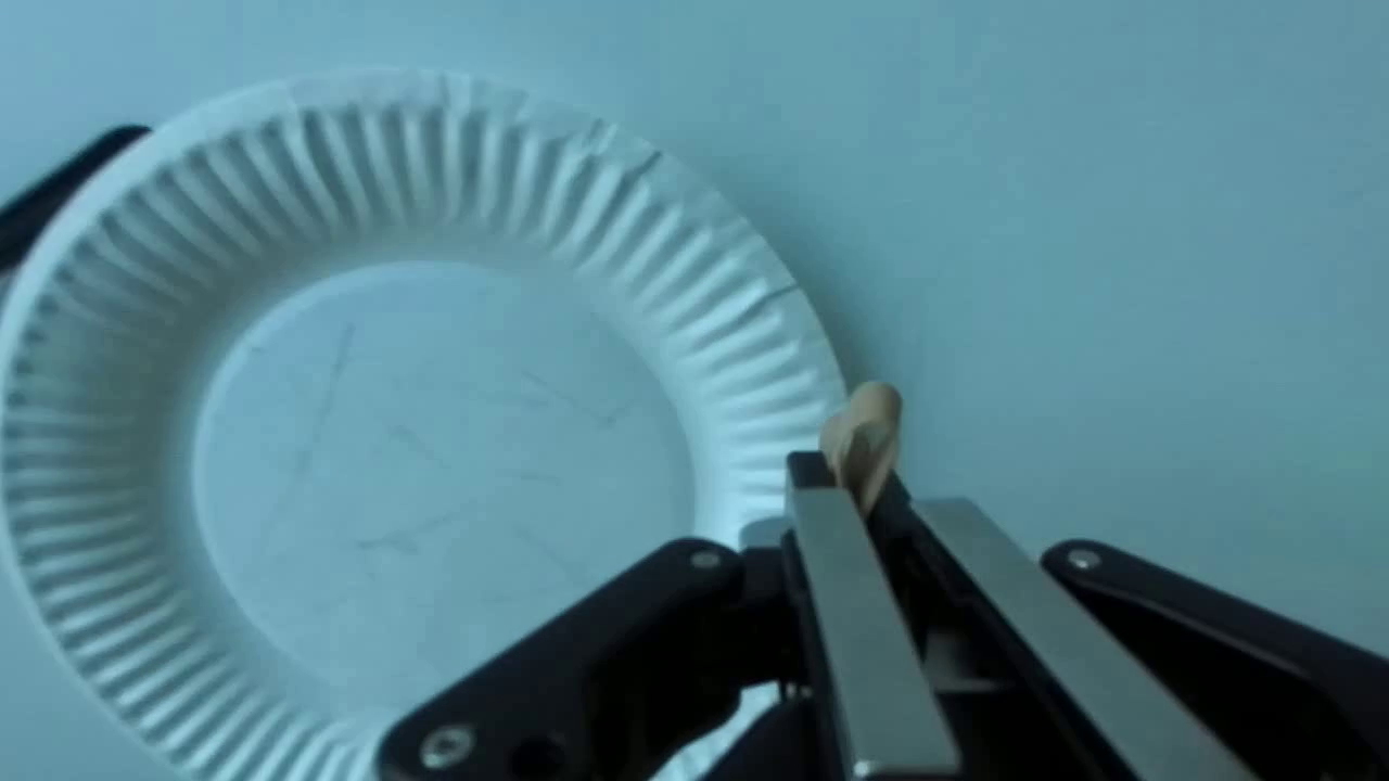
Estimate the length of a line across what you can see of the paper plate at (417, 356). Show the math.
True span ≈ 20.9 cm
Edges: (32, 601), (695, 177)
Apparent span = √((695 − 32)² + (601 − 177)²) = 787 px
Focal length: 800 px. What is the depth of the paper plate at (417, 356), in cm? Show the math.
Depth = focal length × true span ÷ apparent span = 800 × 20.9 ÷ 787 = 21.2 cm
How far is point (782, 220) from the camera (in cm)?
20.6
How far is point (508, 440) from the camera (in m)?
0.222
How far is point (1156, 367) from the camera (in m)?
0.220
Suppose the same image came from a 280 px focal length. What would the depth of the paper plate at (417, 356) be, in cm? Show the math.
Depth = focal length × true span ÷ apparent span = 280 × 20.9 ÷ 787 = 7.4 cm
